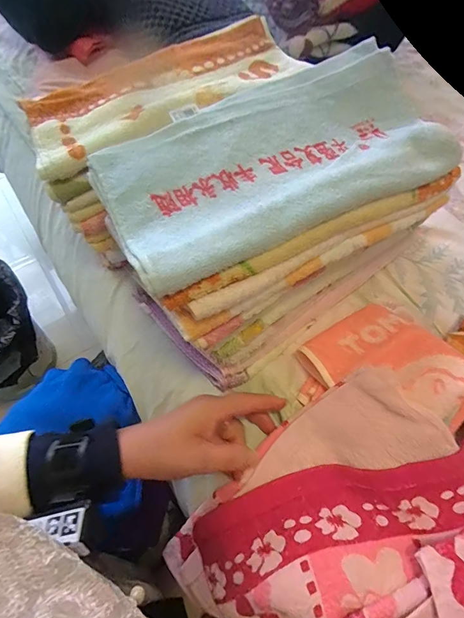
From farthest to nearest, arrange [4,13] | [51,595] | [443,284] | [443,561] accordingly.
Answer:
1. [4,13]
2. [443,284]
3. [443,561]
4. [51,595]

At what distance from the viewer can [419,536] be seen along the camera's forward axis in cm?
32.7

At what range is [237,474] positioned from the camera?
361mm

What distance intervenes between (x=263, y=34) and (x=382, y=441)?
0.505 metres

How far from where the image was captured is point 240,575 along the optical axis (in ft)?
1.092

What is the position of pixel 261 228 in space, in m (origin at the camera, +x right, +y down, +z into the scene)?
(0.023, -0.063, 0.284)

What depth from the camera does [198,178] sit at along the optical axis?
33.0 cm

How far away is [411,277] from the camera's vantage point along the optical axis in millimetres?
460

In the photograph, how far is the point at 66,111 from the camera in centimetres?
42.8

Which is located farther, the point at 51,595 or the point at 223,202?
the point at 223,202

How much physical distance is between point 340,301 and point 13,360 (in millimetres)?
671

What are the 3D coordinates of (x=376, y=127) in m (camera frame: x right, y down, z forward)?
(0.151, -0.190, 0.376)

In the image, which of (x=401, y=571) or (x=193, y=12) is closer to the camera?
(x=401, y=571)

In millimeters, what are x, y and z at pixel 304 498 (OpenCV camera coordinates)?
(67, 176, 344)

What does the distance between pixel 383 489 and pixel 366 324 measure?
16.2 centimetres

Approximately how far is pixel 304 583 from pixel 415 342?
23.4 cm

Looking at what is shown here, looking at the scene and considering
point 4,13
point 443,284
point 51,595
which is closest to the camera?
point 51,595

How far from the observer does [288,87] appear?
0.375 metres

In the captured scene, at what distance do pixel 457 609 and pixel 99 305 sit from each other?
469 mm

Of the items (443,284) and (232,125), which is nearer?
(232,125)

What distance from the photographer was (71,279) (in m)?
0.523

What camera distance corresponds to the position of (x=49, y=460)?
1.027 ft

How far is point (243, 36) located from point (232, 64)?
0.050 meters
